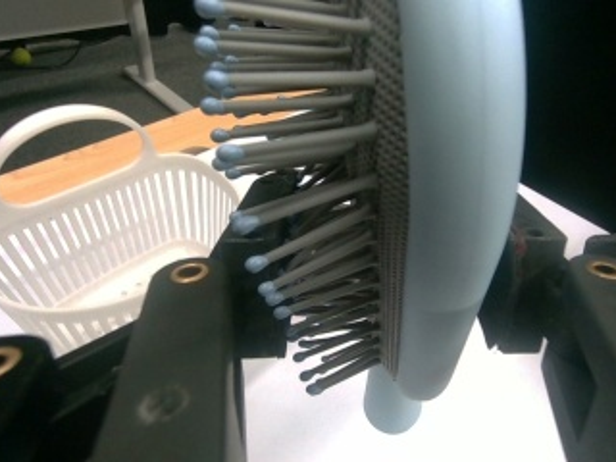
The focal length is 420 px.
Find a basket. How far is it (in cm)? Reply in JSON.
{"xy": [64, 256], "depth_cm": 25.6}
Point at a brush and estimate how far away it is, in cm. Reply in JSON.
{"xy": [434, 208], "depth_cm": 6.5}
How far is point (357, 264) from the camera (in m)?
0.086
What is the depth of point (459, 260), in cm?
6.9
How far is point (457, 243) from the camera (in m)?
0.067
